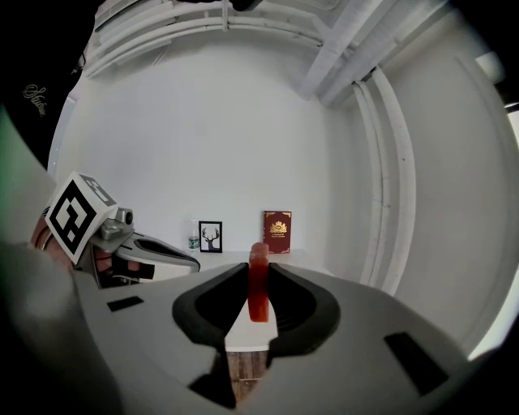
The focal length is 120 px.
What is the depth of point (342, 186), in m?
0.839
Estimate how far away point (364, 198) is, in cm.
78.6
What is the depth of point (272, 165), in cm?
77.6
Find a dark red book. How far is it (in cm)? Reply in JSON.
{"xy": [276, 222], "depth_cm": 74.6}
